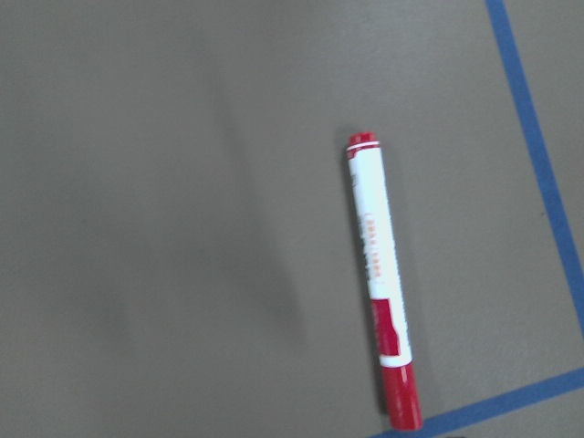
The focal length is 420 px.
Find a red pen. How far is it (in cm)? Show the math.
Position in the image: (363, 151)
Edge pixels: (368, 284), (400, 279)
Apparent size = sqrt((400 - 368)^2 + (284 - 279)^2) = 32 px
True size ≈ 1.4 cm
Depth = focal length * true size / apparent size = 420 * 1.4 / 32 = 18.4 cm
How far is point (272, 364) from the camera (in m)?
0.192
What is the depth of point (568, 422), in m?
0.198
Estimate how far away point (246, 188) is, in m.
0.196
